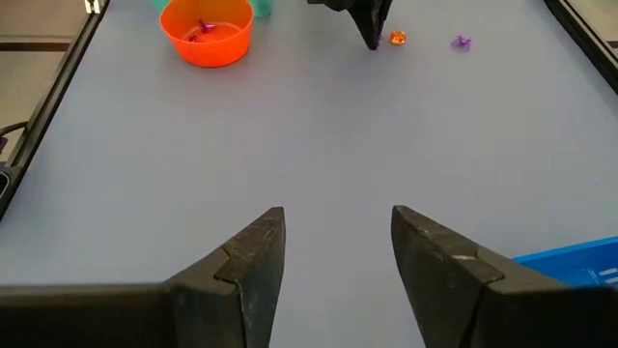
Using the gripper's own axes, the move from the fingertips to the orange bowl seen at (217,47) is 12 cm left, 6 cm up and 31 cm forward.
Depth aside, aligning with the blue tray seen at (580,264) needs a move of 23 cm right and 11 cm down.
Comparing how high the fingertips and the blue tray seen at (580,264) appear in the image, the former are higher.
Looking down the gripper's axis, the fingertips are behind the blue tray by 13 cm.
